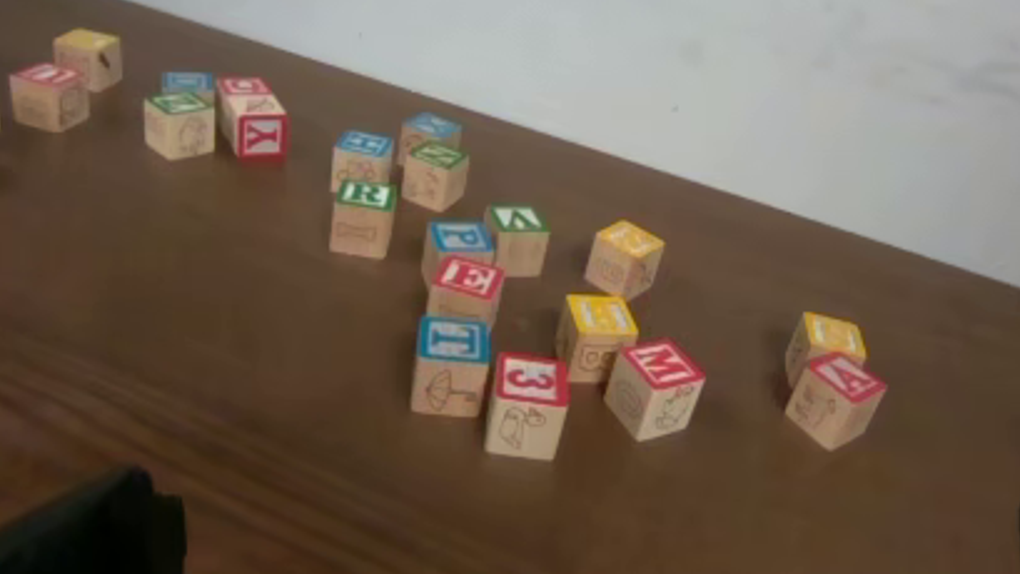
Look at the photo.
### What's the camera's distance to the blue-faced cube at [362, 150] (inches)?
About 19.1 inches.

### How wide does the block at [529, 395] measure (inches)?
About 1.2 inches.

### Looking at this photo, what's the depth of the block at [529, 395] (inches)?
About 13.0 inches.

